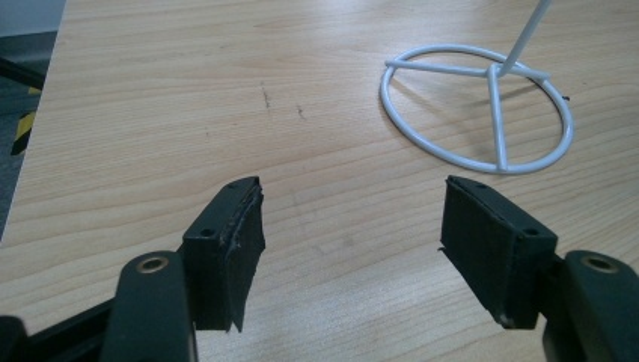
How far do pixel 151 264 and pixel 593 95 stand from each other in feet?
1.047

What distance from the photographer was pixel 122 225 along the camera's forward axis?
0.171 m

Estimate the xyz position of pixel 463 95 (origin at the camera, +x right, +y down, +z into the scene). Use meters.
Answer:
(0.108, -0.064, 0.244)

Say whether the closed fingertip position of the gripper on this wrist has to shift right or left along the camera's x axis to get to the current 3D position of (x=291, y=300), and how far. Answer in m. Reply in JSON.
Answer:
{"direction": "left", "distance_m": 0.023}

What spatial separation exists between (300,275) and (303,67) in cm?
16.8

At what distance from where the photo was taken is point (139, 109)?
223mm

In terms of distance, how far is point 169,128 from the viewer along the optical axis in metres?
0.213

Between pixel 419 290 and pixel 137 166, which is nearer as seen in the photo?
pixel 419 290

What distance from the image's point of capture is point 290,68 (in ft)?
0.840

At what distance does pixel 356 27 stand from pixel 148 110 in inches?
7.51

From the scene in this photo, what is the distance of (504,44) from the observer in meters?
0.291

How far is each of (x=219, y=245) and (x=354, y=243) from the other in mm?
110

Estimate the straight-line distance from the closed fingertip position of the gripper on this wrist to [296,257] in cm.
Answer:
6.3

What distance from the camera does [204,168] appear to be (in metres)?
0.195

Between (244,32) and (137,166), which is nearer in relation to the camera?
(137,166)

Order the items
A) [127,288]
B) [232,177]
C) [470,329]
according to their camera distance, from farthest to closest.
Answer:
[232,177], [470,329], [127,288]

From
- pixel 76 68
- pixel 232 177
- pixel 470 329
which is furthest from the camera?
pixel 76 68

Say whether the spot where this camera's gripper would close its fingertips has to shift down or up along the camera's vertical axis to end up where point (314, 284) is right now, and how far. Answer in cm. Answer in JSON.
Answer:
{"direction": "down", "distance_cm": 4.2}

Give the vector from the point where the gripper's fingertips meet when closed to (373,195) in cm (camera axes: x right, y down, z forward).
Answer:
(2.1, 0.1, 7.5)

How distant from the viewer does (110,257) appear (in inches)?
6.34

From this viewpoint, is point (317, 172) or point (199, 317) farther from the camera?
point (317, 172)

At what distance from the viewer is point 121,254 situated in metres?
0.162

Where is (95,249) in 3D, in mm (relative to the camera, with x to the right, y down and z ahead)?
(-112, 34, 163)

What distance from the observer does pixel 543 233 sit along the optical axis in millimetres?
69

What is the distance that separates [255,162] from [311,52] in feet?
0.403

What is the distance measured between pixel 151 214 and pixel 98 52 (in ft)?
0.563

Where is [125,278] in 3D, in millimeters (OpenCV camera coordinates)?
(-38, 19, 63)
